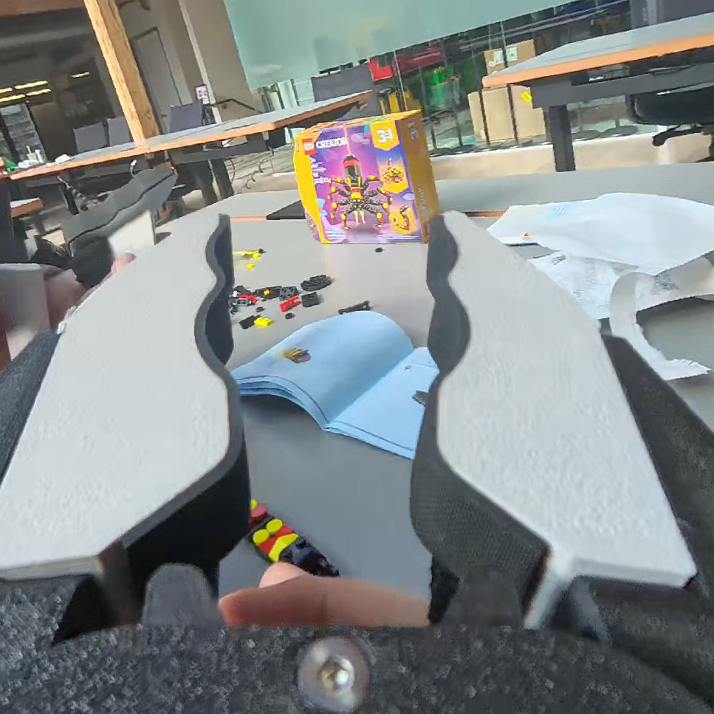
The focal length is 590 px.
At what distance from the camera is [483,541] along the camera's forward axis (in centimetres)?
7.3

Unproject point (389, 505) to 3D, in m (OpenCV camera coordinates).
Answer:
(0.014, 0.070, 0.312)

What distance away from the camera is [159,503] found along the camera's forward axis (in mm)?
69

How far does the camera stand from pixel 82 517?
6.7 cm

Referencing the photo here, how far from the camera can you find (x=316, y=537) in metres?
0.306

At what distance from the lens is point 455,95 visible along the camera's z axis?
444.9cm

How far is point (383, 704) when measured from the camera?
53 millimetres

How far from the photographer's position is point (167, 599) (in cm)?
6.1

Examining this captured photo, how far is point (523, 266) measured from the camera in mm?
108

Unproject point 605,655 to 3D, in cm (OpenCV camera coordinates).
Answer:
(2.1, 2.5, 5.7)

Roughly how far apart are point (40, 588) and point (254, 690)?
0.99 inches

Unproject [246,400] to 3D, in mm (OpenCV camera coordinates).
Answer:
(-82, 28, 440)

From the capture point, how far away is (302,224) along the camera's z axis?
86.4 centimetres
